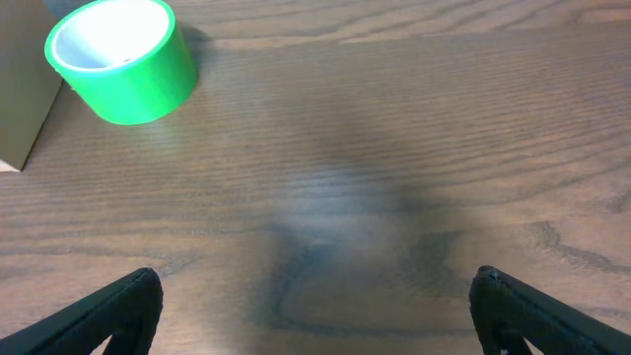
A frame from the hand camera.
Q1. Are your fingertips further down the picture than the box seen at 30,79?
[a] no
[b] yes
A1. b

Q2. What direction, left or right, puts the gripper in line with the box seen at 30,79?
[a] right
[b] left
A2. b

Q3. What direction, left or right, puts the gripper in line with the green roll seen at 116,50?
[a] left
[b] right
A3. a

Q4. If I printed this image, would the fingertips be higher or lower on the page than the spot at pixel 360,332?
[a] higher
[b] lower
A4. a

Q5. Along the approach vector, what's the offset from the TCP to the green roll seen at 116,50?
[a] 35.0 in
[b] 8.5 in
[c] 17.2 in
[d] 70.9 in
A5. b

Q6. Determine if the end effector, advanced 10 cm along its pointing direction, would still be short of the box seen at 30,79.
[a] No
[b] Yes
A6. b

